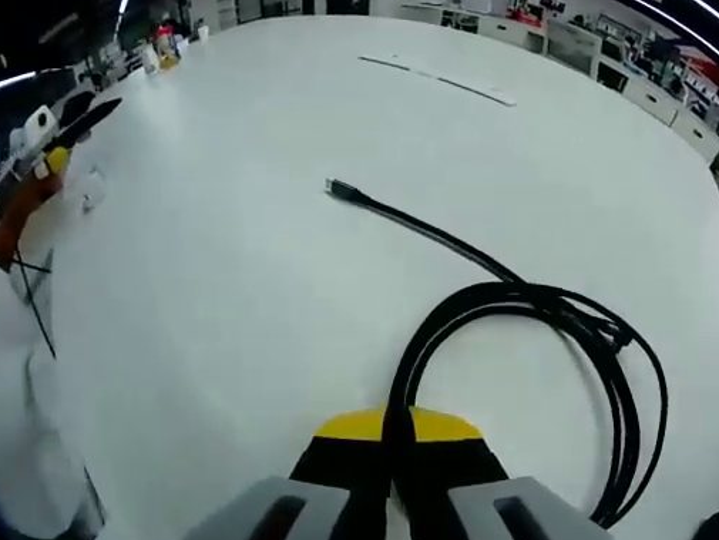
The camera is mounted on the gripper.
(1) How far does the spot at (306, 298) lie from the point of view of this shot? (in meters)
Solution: It's 0.171m away.
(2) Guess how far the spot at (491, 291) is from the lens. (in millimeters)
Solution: It's about 159mm away.
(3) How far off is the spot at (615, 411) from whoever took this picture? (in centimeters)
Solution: About 11.1cm from the camera.
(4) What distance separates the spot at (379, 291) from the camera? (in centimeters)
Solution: The camera is 17.2cm from the spot at (379, 291).
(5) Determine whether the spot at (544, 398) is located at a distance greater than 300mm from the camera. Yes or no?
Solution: No
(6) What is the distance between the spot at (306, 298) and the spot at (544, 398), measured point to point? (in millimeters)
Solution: 144mm or so.
